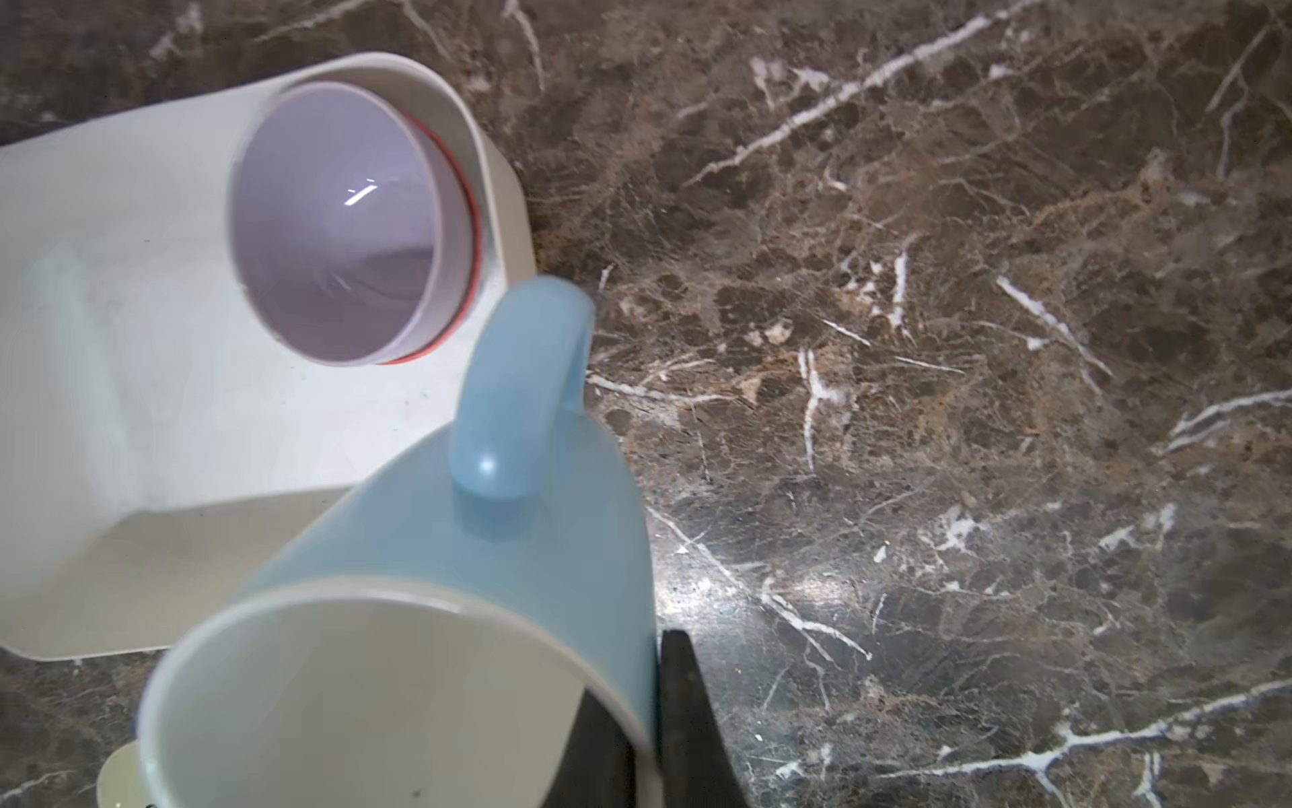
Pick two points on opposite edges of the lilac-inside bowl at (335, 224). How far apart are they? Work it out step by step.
Real size ≈ 11.6 cm
Opposite edges: (229, 238), (472, 205)
Size in the image = √((472 - 229)² + (238 - 205)²) = 245 px
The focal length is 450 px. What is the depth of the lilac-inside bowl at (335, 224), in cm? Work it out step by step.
Depth = focal length × real size / size in the image = 450 × 11.6 / 245 = 21.3 cm
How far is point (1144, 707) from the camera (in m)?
0.28
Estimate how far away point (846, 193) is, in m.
0.26
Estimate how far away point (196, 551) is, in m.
0.33
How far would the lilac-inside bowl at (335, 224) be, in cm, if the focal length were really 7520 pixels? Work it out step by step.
Depth = focal length × real size / size in the image = 7520 × 11.6 / 245 = 356.0 cm
